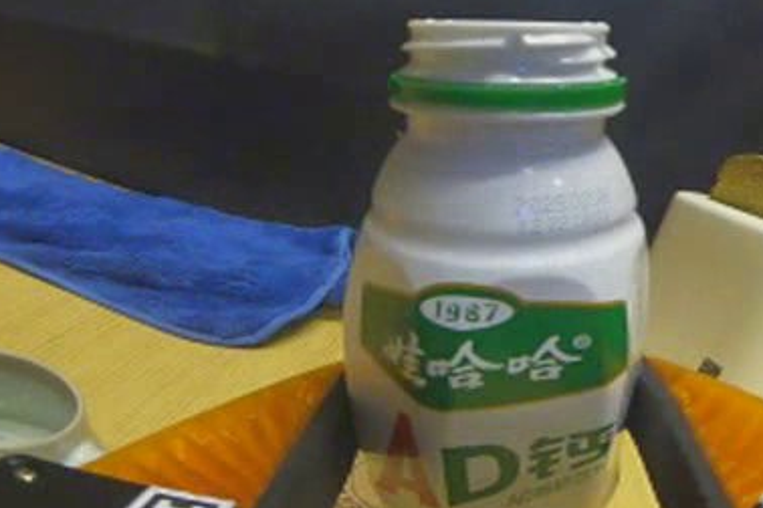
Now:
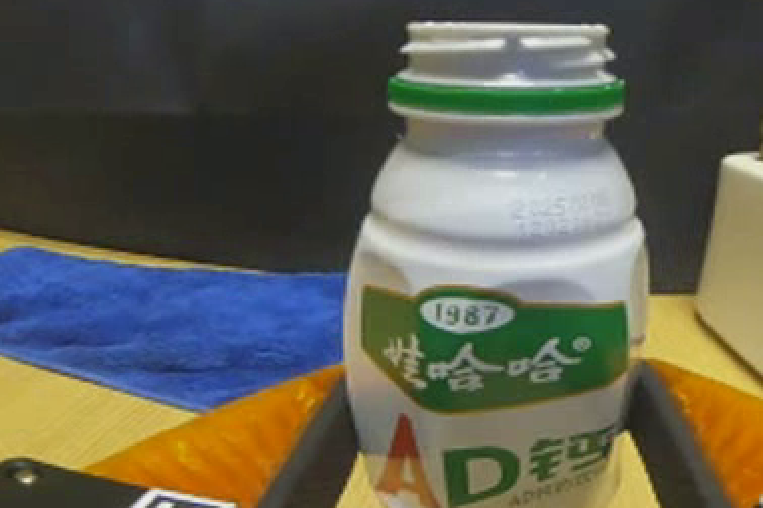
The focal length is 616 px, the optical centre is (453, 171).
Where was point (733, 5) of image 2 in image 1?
[724, 67]
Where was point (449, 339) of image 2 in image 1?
moved
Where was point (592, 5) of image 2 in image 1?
hidden
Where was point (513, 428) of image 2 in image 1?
moved
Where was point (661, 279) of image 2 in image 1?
hidden
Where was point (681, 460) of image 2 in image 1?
on the gripper
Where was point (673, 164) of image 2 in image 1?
hidden
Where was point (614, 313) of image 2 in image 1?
on the gripper
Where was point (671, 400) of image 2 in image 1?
on the gripper
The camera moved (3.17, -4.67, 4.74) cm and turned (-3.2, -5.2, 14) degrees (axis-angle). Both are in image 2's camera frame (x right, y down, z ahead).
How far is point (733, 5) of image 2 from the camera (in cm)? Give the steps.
Match in image 1: (724, 67)
Lens distortion: too large to triangulate
Estimated depth ≈ 43.0 cm
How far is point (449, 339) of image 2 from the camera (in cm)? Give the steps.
Match in image 1: it moved, so can't triangulate
Estimated depth ≈ 10.5 cm
